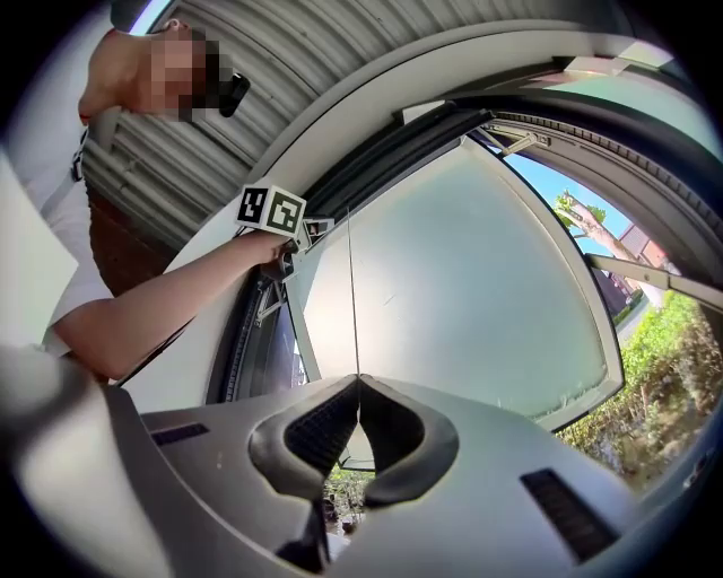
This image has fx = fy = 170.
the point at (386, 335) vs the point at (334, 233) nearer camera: point at (386, 335)
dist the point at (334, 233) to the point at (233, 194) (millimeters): 1485
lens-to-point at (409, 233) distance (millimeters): 458
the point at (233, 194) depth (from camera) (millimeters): 1274
